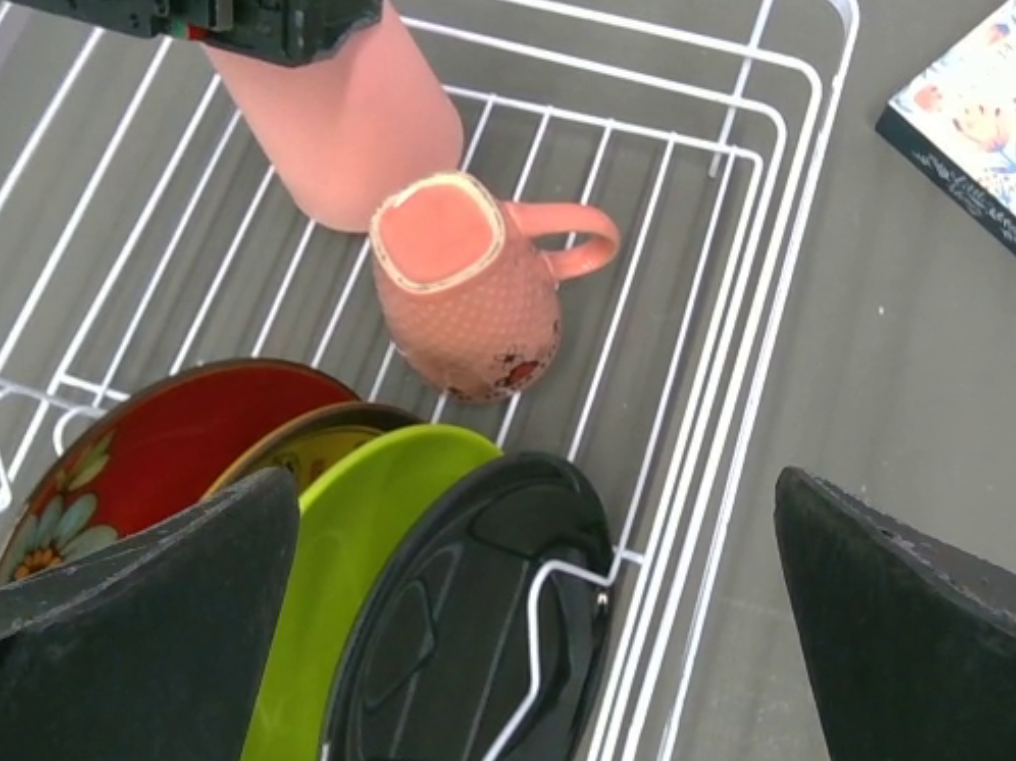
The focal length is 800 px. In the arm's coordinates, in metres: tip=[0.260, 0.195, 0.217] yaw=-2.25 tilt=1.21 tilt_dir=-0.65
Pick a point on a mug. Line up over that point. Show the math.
Mug: at (466, 286)
Going straight down, the gripper lands at: (562, 563)
Error right in the picture ≈ -0.031 m
Error up in the picture ≈ 0.084 m
Picture right, in the arm's axes = (cos(yaw), sin(yaw)) = (cos(-2.25), sin(-2.25)) = (-0.628, -0.778)
Picture up, in the arm's axes = (-sin(yaw), cos(yaw)) = (0.778, -0.628)
Move = error right × picture right + error up × picture up = -0.031 × (-0.628, -0.778) + 0.084 × (0.778, -0.628) = (0.085, -0.029) m
Target = tip + move = (0.260, 0.195) + (0.085, -0.029) = (0.345, 0.166) m
Distance to move = √(0.085² + (-0.029)²) = 0.090 m
Already lined up (within 0.02 m)? 0.090 ≥ 0.02, so no
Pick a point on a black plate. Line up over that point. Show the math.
Black plate: at (435, 676)
Going straight down, the gripper lands at: (562, 563)
Error right in the picture ≈ -0.036 m
Error up in the picture ≈ -0.035 m
Picture right, in the arm's axes = (cos(yaw), sin(yaw)) = (cos(-2.25), sin(-2.25)) = (-0.628, -0.778)
Picture up, in the arm's axes = (-sin(yaw), cos(yaw)) = (0.778, -0.628)
Move = error right × picture right + error up × picture up = -0.036 × (-0.628, -0.778) + (-0.035) × (0.778, -0.628) = (-0.005, 0.050) m
Target = tip + move = (0.260, 0.195) + (-0.005, 0.050) = (0.255, 0.245) m
Distance to move = √((-0.005)² + 0.050²) = 0.050 m
Already lined up (within 0.02 m)? 0.050 ≥ 0.02, so no
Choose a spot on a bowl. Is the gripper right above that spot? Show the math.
Bowl: at (149, 460)
Going straight down, the gripper lands at: (562, 563)
Error right in the picture ≈ -0.125 m
Error up in the picture ≈ 0.025 m
Picture right, in the arm's axes = (cos(yaw), sin(yaw)) = (cos(-2.25), sin(-2.25)) = (-0.628, -0.778)
Picture up, in the arm's axes = (-sin(yaw), cos(yaw)) = (0.778, -0.628)
Move = error right × picture right + error up × picture up = -0.125 × (-0.628, -0.778) + 0.025 × (0.778, -0.628) = (0.098, 0.082) m
Target = tip + move = (0.260, 0.195) + (0.098, 0.082) = (0.358, 0.277) m
Distance to move = √(0.098² + 0.082²) = 0.128 m
Lined up (within 0.02 m)? 0.128 ≥ 0.02, so no
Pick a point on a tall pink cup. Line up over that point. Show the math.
Tall pink cup: at (353, 125)
Going straight down, the gripper lands at: (562, 563)
Error right in the picture ≈ -0.080 m
Error up in the picture ≈ 0.161 m
Picture right, in the arm's axes = (cos(yaw), sin(yaw)) = (cos(-2.25), sin(-2.25)) = (-0.628, -0.778)
Picture up, in the arm's axes = (-sin(yaw), cos(yaw)) = (0.778, -0.628)
Move = error right × picture right + error up × picture up = -0.080 × (-0.628, -0.778) + 0.161 × (0.778, -0.628) = (0.175, -0.039) m
Target = tip + move = (0.260, 0.195) + (0.175, -0.039) = (0.435, 0.156) m
Distance to move = √(0.175² + (-0.039)²) = 0.179 m
Already lined up (within 0.02 m)? 0.179 ≥ 0.02, so no
